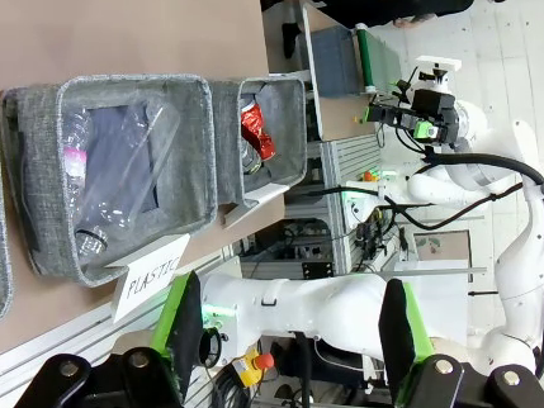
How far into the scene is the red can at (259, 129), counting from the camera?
Roughly 89.7 cm
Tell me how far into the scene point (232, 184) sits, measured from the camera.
Roughly 75.9 cm
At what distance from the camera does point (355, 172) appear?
Roughly 206.8 cm
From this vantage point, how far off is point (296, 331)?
Roughly 96.2 cm
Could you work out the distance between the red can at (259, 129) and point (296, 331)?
Roughly 43.1 cm
